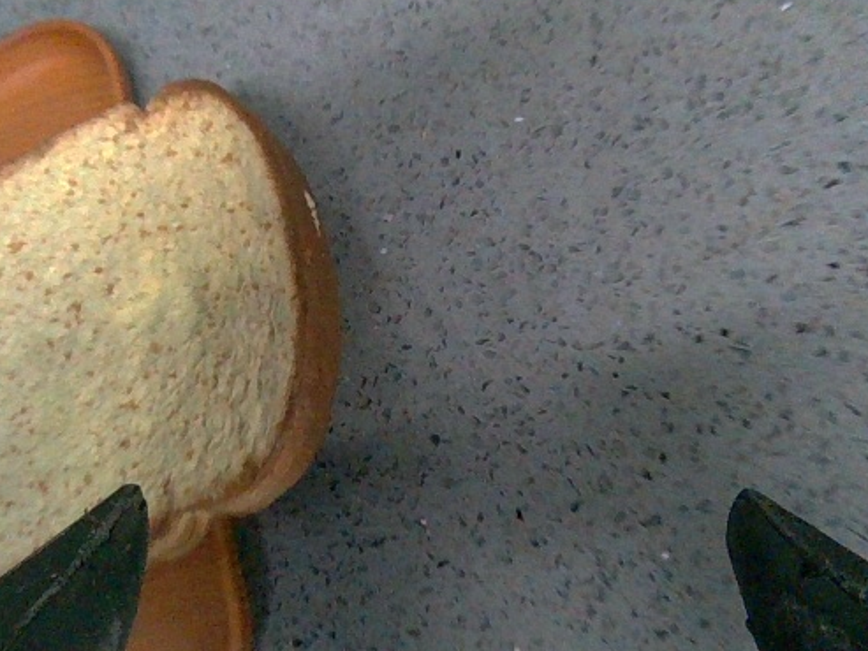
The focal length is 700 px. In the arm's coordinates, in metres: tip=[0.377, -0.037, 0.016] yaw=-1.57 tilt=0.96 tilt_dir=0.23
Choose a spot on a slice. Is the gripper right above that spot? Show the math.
Slice: pixel (117, 317)
Where the gripper would land: (500, 559)
Error right in the picture ~ -0.081 m
Error up in the picture ~ 0.052 m
Picture right, in the arm's axes = (cos(yaw), sin(yaw)) = (cos(-1.57), sin(-1.57)) = (0.001, -1.000)
Picture up, in the arm's axes = (-sin(yaw), cos(yaw)) = (1.000, 0.001)
Move = error right * picture right + error up * picture up = -0.081 * (0.001, -1.000) + 0.052 * (1.000, 0.001) = (0.052, 0.081) m
Goal = tip + move = (0.377, -0.037) + (0.052, 0.081) = (0.429, 0.044) m
Distance to move = sqrt(0.052**2 + 0.081**2) = 0.096 m
Lined up (within 0.02 m)? 0.096 >= 0.02, so no
